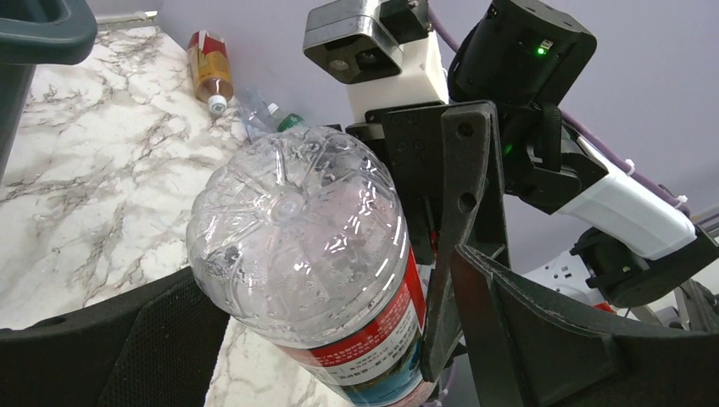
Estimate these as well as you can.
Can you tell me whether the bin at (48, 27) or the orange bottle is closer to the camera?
the bin
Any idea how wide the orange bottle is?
6.7 centimetres
